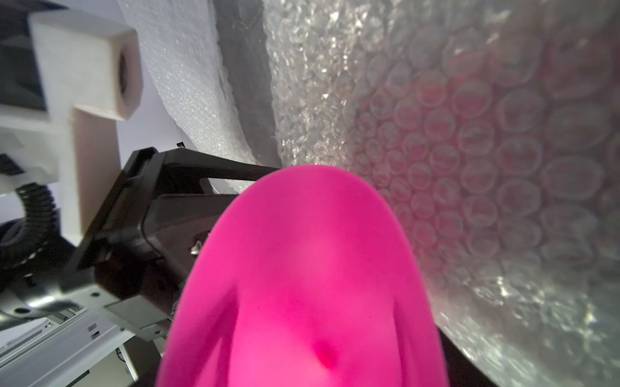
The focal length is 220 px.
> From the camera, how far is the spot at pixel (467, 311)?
9.7 cm
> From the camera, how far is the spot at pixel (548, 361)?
8.1 cm
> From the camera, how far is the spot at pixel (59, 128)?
8.1 cm
